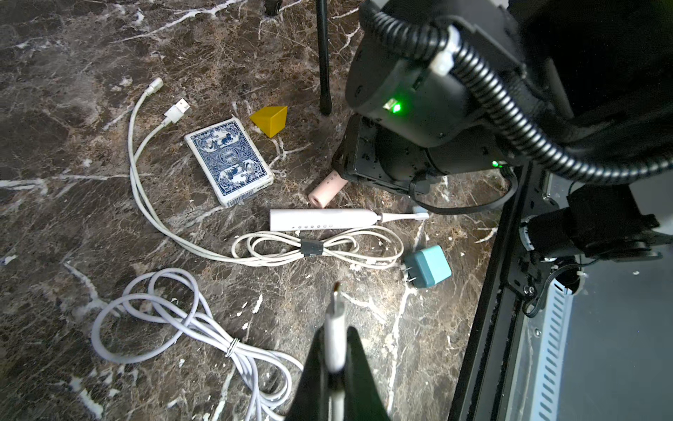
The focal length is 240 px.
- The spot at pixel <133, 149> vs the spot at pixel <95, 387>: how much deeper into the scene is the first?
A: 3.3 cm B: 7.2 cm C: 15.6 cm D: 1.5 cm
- B
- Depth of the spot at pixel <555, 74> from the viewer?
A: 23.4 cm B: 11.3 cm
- B
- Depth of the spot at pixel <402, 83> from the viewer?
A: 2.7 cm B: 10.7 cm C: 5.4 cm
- B
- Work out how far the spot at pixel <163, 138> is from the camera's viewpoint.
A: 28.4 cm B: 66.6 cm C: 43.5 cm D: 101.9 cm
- A
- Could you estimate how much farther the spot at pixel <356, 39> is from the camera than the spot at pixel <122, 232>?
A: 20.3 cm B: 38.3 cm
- A
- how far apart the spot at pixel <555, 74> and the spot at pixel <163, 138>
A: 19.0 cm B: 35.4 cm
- B
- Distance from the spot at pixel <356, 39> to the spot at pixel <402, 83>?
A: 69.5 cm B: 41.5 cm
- B
